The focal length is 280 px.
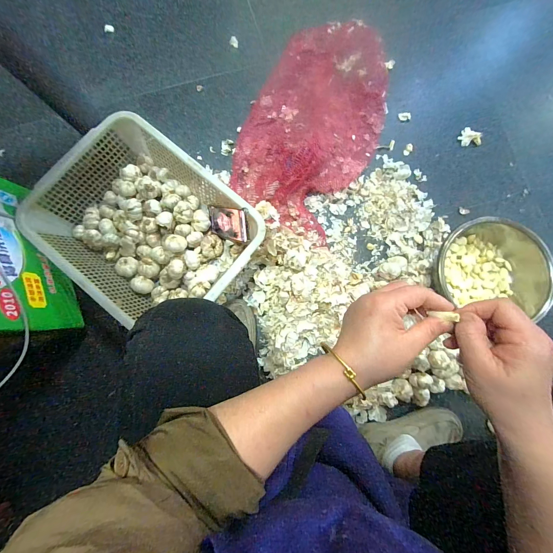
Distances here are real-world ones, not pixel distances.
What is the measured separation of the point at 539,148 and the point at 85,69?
132.9 centimetres

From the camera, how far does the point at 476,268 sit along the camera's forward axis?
2.324 ft

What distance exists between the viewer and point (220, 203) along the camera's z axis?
2.539ft

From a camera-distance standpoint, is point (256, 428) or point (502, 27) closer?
point (256, 428)

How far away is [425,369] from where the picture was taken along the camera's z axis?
0.67m

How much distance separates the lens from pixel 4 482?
49.4 centimetres

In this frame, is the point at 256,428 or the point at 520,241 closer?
the point at 256,428

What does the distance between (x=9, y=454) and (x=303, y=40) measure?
115.9 centimetres

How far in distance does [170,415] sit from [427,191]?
81.1 centimetres

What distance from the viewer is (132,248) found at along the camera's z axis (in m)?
0.70

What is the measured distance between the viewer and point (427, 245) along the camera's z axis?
744mm

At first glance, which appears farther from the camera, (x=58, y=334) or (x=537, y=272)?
(x=537, y=272)

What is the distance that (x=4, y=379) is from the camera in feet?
1.68

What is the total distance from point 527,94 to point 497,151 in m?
0.23

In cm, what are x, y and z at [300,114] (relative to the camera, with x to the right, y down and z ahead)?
(6.8, -46.3, 79.8)

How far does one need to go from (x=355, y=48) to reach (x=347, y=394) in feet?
2.84

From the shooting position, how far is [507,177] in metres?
0.78

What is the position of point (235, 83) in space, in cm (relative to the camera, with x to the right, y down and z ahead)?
(-11.9, -56.1, 81.4)

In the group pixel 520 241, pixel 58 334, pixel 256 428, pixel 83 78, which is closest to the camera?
pixel 256 428

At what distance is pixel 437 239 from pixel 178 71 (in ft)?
2.92

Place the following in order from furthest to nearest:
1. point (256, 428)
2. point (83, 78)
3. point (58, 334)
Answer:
1. point (83, 78)
2. point (58, 334)
3. point (256, 428)

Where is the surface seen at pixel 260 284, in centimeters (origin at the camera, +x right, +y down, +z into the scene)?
(-4.2, 2.0, 72.1)

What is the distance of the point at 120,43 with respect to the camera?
2.742ft
